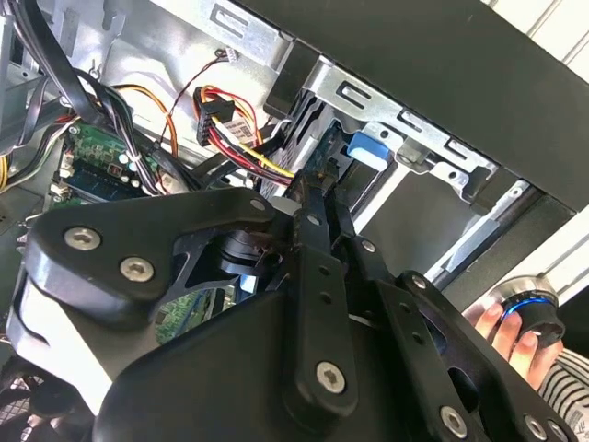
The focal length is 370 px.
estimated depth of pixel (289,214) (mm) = 129
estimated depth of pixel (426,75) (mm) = 118
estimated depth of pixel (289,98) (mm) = 126
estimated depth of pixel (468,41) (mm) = 112
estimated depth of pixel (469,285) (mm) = 167
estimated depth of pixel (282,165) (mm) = 193
